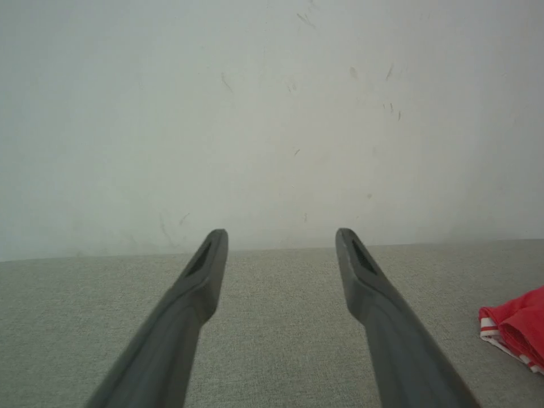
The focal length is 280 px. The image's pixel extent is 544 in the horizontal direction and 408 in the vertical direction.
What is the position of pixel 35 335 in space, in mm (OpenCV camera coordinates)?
(-214, 119, 259)

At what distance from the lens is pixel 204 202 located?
0.500 metres

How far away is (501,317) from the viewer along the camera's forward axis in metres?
0.247

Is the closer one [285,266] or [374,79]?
[285,266]

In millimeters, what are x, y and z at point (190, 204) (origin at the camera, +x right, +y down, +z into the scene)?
(-143, 1, 500)

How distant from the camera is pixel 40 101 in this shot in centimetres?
40.8

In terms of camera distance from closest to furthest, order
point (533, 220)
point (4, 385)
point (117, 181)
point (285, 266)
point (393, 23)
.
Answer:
point (4, 385) → point (285, 266) → point (393, 23) → point (117, 181) → point (533, 220)

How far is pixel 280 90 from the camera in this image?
1.417ft

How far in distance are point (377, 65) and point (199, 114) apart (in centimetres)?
29.2

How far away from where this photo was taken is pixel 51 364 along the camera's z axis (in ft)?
0.756

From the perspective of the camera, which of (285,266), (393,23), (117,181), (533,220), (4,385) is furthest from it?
(533,220)

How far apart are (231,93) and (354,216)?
1.045 ft

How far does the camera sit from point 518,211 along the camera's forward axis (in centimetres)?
58.3

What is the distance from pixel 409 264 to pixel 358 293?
31.6 cm

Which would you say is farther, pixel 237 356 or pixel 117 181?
pixel 117 181

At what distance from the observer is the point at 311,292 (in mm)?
298

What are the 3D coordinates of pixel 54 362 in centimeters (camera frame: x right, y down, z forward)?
(-17.5, 12.8, 23.1)

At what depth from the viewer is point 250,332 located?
25.2 centimetres

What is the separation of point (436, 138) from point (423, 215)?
0.162 meters

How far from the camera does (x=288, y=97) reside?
1.435 feet

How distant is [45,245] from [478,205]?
0.845 meters

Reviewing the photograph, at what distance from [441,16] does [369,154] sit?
24.2cm

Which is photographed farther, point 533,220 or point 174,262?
point 533,220
